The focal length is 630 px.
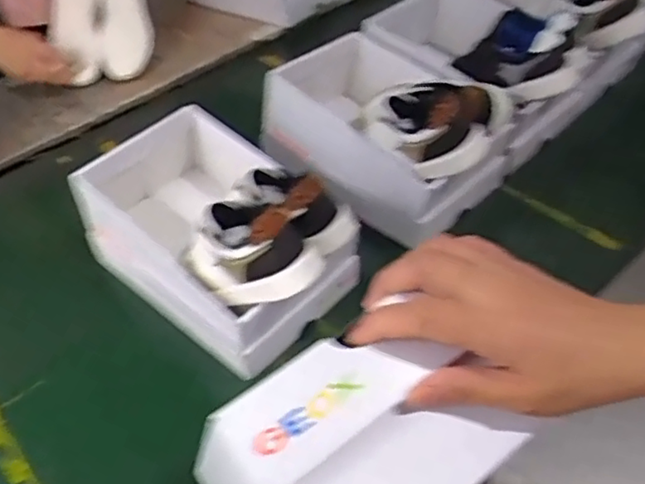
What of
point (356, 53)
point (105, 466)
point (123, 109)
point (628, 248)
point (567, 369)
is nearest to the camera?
point (567, 369)

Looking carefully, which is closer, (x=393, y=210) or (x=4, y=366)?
(x=393, y=210)

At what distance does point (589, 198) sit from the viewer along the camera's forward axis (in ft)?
3.091

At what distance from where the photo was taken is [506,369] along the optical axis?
13.30 inches

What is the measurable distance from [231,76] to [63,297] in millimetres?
530

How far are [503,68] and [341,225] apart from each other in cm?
38.6

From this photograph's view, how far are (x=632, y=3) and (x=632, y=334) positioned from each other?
784 mm

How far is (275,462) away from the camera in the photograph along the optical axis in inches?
12.27

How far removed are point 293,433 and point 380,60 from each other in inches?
30.24

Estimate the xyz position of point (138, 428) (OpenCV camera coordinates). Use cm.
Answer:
(-20.8, 21.0, 69.6)

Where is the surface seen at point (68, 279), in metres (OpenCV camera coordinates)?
(-0.465, 0.069, 1.127)

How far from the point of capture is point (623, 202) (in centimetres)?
93.1

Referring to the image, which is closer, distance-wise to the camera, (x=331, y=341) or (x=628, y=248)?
(x=331, y=341)

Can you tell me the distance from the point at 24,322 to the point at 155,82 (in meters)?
0.501

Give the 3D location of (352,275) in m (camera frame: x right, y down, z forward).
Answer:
(0.035, 0.040, 0.739)

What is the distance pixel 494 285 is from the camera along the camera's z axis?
0.347 m

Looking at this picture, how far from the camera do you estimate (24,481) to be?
61.9cm

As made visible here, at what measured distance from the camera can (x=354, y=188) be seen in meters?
0.838

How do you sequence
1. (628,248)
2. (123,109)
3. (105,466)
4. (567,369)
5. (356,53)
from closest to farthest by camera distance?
(567,369) → (105,466) → (628,248) → (356,53) → (123,109)

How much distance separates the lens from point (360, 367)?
0.341m

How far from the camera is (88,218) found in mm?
757

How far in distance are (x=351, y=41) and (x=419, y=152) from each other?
0.309 meters
